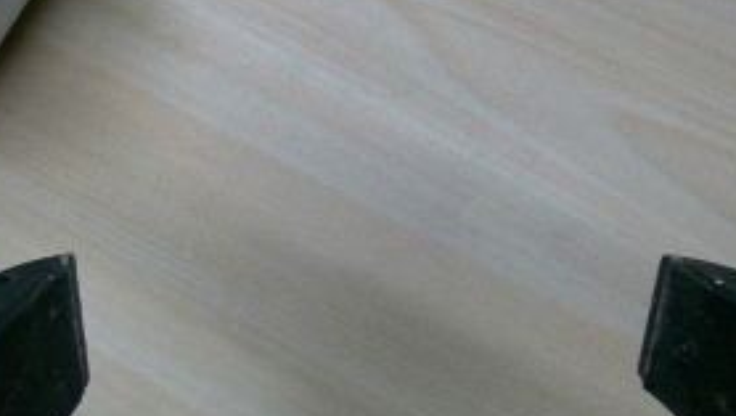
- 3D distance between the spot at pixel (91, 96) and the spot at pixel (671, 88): 194 millimeters.
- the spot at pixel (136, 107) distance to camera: 190 millimeters.
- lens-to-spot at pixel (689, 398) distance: 89 millimeters.
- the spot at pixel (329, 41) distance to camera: 199 millimeters.
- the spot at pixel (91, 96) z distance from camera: 190 millimeters.
